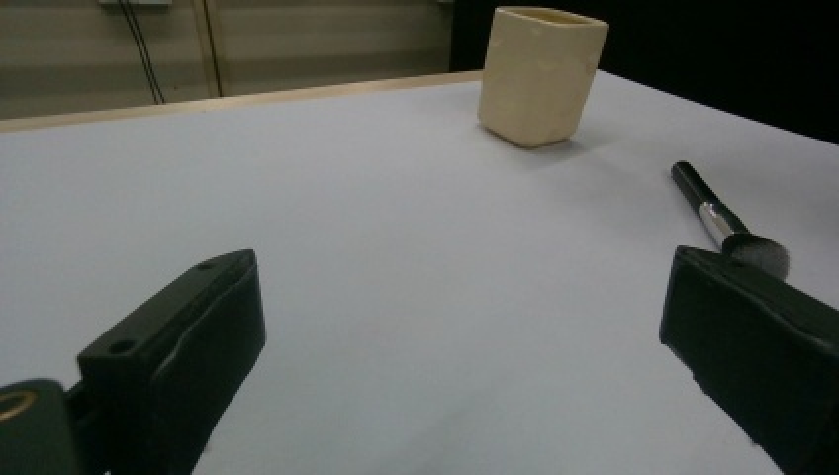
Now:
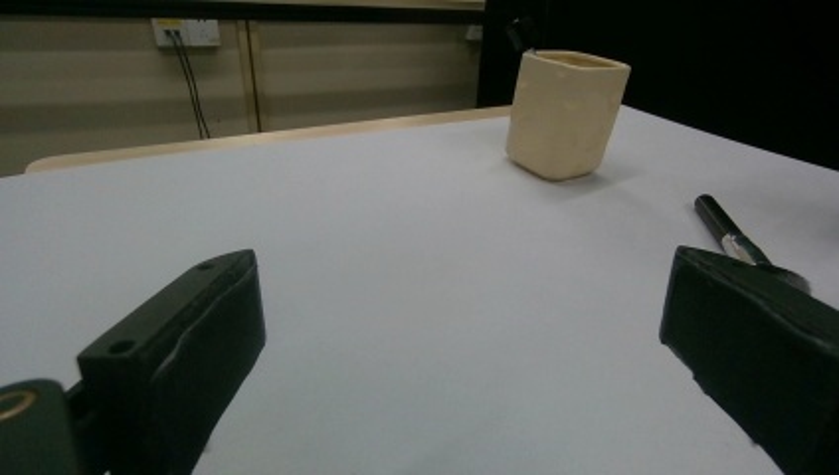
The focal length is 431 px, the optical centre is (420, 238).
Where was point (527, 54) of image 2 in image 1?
[500, 10]
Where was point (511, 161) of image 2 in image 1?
[483, 127]
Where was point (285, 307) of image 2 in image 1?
hidden
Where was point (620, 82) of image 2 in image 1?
[598, 40]
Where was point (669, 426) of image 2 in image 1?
[650, 411]
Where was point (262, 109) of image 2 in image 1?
[222, 75]
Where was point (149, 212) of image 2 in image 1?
[76, 188]
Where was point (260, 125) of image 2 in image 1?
[221, 91]
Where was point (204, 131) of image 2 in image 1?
[159, 96]
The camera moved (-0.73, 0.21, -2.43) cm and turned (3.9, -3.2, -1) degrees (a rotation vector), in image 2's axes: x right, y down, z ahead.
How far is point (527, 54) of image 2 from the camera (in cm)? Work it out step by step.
Match in image 1: (500, 10)
Lens distortion: small
With the camera's turn undone = (500, 10) rotated by (-3.9, 3.2, 1) degrees = (526, 45)
Shift in y = 45 − 54 = -9 px, too small to triangulate
Depth by eye ≈ 39.7 cm
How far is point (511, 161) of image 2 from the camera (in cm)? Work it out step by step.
Match in image 1: (483, 127)
Lens distortion: small
With the camera's turn undone = (483, 127) rotated by (-3.9, 3.2, 1) degrees = (508, 158)
Shift in x = 508 − 511 = -3 px, too small to triangulate
Depth by eye ≈ 46.2 cm
